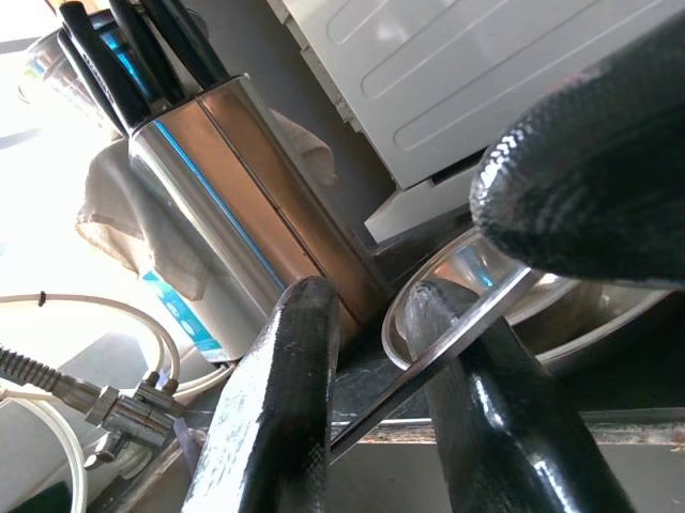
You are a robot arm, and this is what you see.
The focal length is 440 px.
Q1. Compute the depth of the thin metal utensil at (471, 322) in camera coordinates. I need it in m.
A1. 0.067

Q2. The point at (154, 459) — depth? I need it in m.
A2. 0.417

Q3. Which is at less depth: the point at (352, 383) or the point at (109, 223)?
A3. point at (352, 383)

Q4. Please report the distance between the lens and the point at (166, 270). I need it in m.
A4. 0.387

